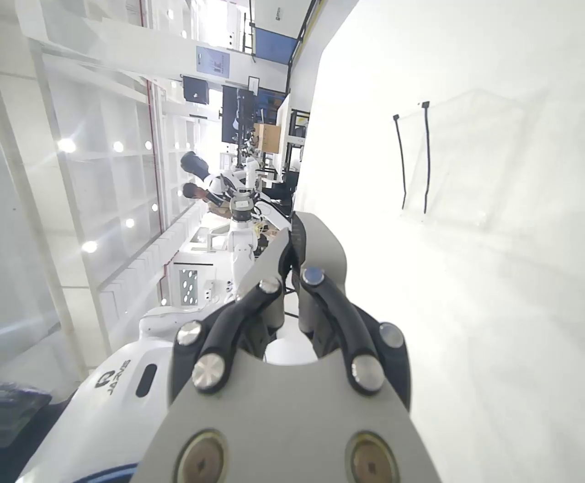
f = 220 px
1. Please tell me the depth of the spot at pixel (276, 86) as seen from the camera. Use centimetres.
446.6 cm from the camera.
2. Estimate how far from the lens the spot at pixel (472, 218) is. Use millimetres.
I'd say 164 mm.
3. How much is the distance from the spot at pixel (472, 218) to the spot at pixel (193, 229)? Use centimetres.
658.8 cm or so.
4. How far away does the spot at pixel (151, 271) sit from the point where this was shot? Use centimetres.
That's 478.5 cm.
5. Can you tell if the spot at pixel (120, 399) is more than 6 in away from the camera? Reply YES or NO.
YES.
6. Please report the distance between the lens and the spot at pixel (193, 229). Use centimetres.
It's roughly 595.4 cm from the lens.
